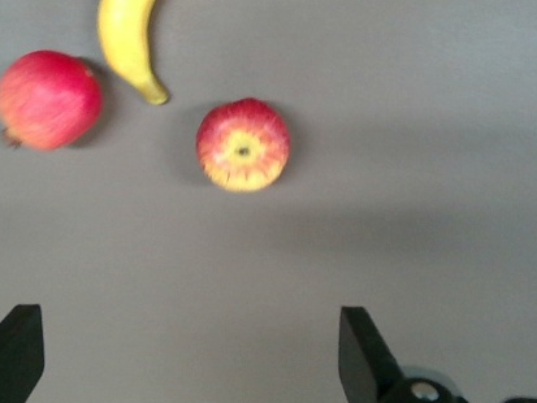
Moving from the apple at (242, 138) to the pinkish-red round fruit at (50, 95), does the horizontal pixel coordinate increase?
no

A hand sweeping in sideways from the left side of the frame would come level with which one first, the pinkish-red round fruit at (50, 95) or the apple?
the pinkish-red round fruit

